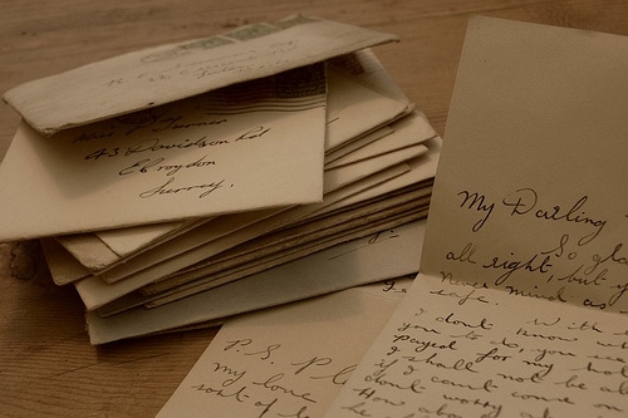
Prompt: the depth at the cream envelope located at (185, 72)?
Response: About 46.2 cm

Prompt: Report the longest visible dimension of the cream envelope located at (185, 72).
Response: About 14.5 cm

